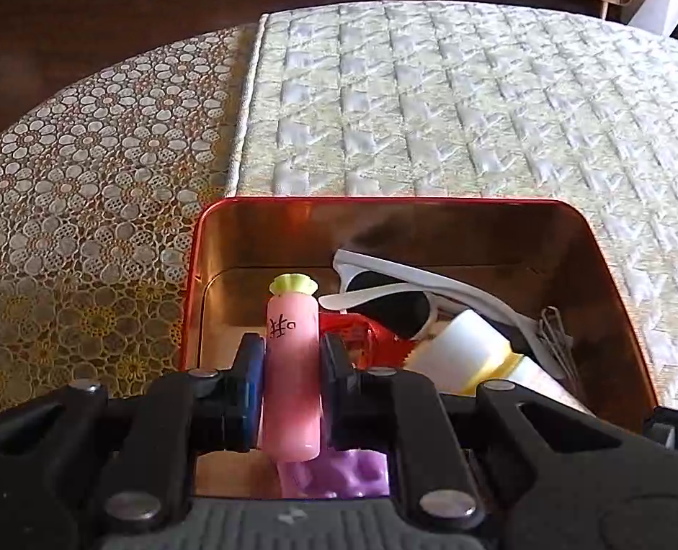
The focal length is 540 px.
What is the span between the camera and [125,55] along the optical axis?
1.22 meters

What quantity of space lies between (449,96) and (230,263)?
0.23m

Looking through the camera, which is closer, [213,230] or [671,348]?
[213,230]

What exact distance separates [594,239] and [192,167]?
237 mm

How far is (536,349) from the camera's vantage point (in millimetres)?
236

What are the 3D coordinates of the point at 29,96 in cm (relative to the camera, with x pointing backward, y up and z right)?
(-110.9, 42.6, -75.1)

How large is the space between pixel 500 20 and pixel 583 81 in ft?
0.36

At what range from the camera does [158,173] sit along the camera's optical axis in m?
0.32

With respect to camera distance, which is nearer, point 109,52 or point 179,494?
point 179,494

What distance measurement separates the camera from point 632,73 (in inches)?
17.86

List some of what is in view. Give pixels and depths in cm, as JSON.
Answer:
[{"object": "pink tube", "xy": [292, 372], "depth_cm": 13.7}, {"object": "whisk", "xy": [559, 339], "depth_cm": 24.4}, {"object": "red tin", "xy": [610, 295], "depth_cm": 21.9}]

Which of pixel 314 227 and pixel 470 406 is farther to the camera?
pixel 314 227

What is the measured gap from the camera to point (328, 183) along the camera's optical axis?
32.3 centimetres

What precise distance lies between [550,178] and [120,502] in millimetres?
348

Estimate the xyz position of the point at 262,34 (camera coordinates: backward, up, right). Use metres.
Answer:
(-0.414, 0.199, -0.062)

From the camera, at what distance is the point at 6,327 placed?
24.5cm

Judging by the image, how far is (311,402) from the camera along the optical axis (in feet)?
0.44

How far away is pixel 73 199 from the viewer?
0.990 feet
